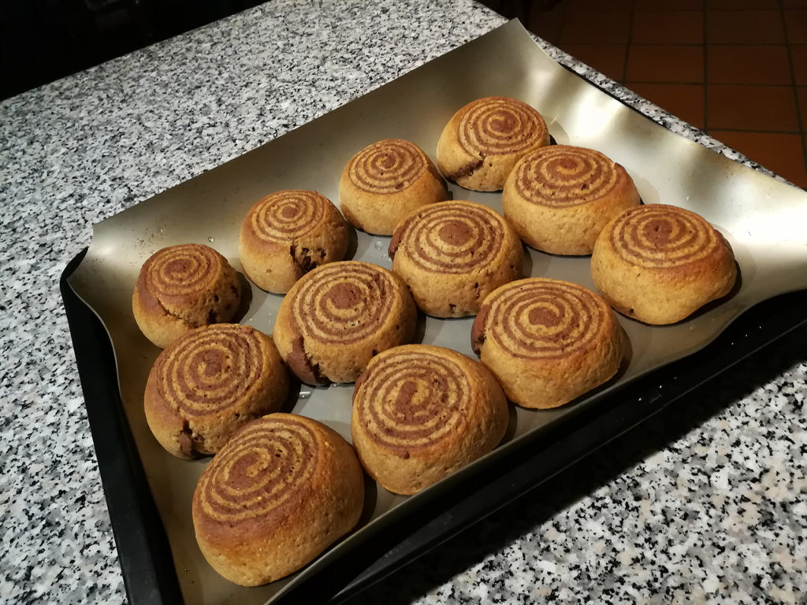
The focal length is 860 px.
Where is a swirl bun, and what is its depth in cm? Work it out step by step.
Pixel: (275, 499)
Edge pixels: (207, 562), (343, 439)
Size in the image = sqrt((343 - 207)^2 + (562 - 439)^2) = 183 px
Real size ≈ 7.8 cm
Distance from the camera = focal length * real size / size in the image = 860 * 7.8 / 183 = 36.7 cm
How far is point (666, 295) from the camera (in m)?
0.417
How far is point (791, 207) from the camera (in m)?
0.438
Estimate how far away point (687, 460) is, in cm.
37.8
